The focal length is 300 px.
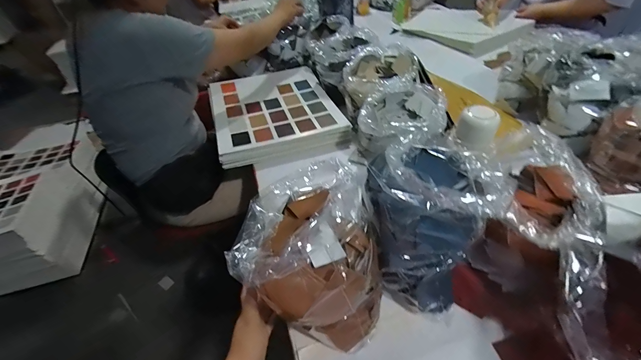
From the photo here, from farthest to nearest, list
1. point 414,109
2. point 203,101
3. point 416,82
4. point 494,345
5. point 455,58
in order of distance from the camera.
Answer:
point 455,58 → point 203,101 → point 416,82 → point 414,109 → point 494,345

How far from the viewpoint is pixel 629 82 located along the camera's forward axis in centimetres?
64.8

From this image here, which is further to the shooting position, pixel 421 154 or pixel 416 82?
pixel 416 82

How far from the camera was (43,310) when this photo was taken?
1.409 m

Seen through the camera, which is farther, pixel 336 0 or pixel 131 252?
pixel 131 252

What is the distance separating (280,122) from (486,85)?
817 mm

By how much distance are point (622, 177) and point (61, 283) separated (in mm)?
2167

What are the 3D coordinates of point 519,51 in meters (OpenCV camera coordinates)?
(0.583, -0.377, 0.877)

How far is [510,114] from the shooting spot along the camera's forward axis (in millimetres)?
893

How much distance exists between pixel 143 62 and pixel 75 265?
1132 mm

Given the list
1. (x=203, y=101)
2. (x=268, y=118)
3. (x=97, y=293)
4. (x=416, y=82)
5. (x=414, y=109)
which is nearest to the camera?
(x=414, y=109)

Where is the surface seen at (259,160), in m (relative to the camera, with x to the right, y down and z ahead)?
(-0.162, -0.052, 0.794)

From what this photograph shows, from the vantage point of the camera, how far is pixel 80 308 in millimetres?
1430

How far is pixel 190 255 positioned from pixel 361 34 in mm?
1300

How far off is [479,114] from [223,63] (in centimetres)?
72.0

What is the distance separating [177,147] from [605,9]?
69.20 inches

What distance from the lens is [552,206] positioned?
49.8 cm

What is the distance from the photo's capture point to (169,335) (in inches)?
43.05

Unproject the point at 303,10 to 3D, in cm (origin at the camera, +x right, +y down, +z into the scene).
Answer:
(-6.2, -61.7, 108.8)

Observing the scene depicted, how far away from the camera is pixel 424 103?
2.217 ft

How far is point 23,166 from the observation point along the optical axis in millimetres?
1643

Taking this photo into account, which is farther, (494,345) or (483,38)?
(483,38)

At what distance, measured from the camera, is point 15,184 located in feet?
4.404
